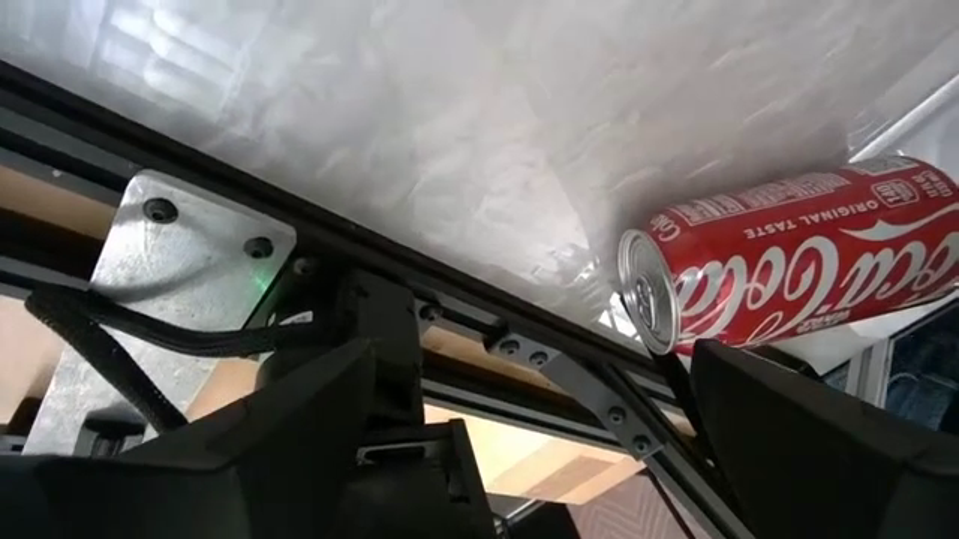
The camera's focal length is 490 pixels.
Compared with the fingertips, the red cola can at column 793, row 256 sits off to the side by 10.8 centimetres right.
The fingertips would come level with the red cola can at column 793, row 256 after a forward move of 8.0 centimetres.
